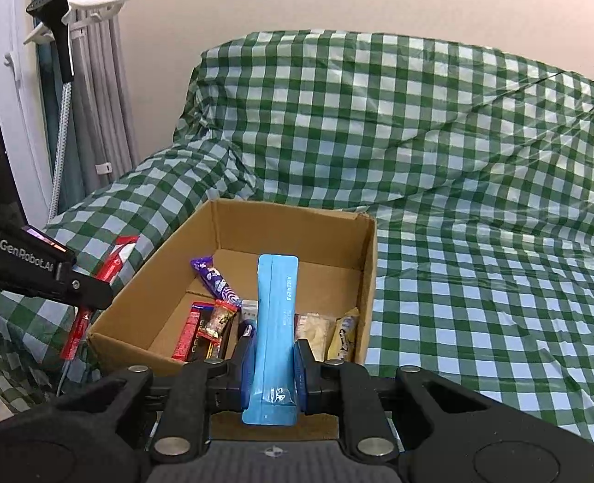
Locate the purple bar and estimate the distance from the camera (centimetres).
<219, 282>, 49.5 cm
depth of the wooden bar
No wooden bar in this image.
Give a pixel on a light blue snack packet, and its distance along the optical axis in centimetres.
<276, 321>, 14.4 cm
